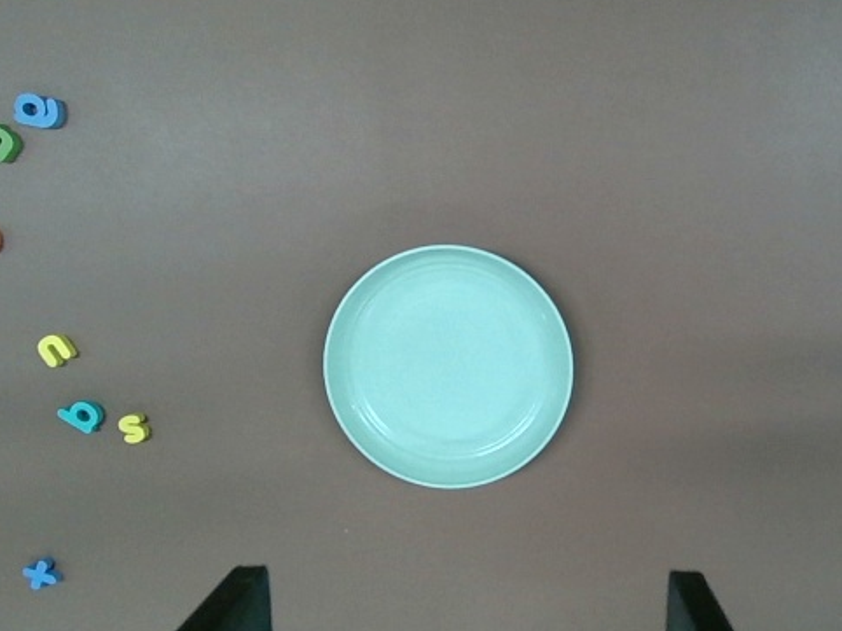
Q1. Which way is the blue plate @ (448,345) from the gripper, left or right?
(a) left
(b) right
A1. a

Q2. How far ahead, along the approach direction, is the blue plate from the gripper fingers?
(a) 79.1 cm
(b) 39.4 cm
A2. b

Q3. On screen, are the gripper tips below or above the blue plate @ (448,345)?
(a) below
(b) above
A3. a

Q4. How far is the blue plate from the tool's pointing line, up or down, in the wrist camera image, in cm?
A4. 1.0 cm up.

